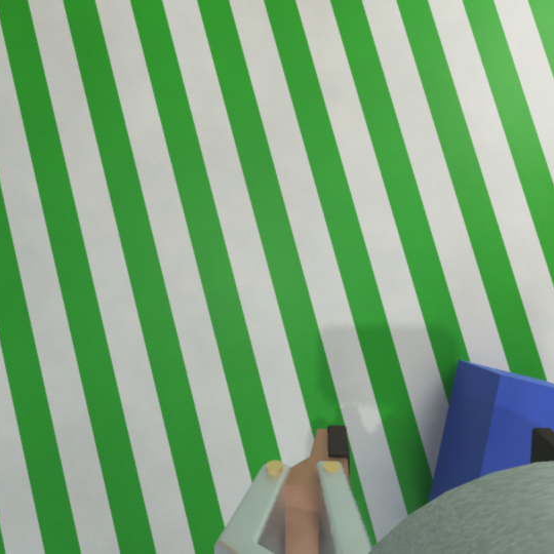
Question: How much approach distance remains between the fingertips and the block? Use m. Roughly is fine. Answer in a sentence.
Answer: Only counting the approach direction, the block is forward of the fingertip plane by 0.02 metres.

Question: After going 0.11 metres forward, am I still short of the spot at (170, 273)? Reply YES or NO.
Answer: NO

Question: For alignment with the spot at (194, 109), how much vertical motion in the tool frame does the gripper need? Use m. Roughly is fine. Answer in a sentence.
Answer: In the wrist camera image, the vertical offset of the spot at (194, 109) from the gripper's pointing line is 0.14 metres up.

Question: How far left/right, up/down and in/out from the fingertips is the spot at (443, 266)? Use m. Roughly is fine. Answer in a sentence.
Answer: Reaching the spot at (443, 266) means the fingers travel 0.02 metres to the right, 0.06 metres up and 0.07 metres forward.

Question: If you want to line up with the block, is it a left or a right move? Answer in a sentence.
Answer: Compared with the jaws, the block is off to the right.

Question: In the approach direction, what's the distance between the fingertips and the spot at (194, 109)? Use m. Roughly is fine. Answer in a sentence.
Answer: Counting only the direction the gripper points, the spot at (194, 109) is ahead of the jaw tips by 0.08 metres.

